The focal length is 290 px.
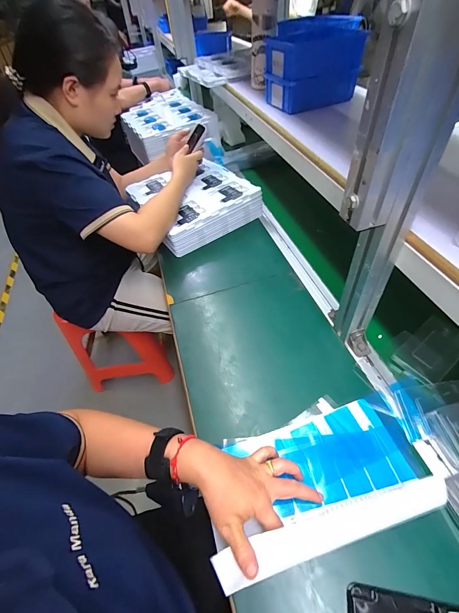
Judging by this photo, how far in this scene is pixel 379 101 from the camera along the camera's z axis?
0.256 m

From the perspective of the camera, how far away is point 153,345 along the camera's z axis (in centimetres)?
124.4

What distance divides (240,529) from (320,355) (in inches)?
12.04

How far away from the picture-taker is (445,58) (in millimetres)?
233

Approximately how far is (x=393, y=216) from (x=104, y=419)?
0.457m

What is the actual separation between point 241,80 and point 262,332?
78.4 centimetres

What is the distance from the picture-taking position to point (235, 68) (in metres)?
0.894

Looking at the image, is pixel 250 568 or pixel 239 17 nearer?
pixel 250 568

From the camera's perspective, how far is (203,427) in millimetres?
455

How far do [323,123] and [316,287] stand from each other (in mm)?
398

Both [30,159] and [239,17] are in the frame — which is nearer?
[30,159]

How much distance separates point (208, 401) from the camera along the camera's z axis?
48.4cm

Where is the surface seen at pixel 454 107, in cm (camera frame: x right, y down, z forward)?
(20.7, -18.3, 26.5)

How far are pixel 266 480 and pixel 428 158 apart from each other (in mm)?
410

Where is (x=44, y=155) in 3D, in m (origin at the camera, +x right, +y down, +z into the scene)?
(-0.358, -0.291, 0.556)

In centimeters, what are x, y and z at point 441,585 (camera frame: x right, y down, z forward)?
(24.3, 31.9, 33.0)

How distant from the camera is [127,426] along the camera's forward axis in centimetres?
40.1

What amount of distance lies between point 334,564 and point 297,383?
0.232 metres

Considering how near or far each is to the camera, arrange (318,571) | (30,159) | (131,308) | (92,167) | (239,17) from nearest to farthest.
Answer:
(318,571) < (30,159) < (92,167) < (131,308) < (239,17)

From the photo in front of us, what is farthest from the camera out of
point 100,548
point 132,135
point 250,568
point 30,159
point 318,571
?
point 132,135

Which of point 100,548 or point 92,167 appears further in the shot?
point 92,167

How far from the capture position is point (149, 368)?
1.252 metres

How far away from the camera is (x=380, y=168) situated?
0.288 metres
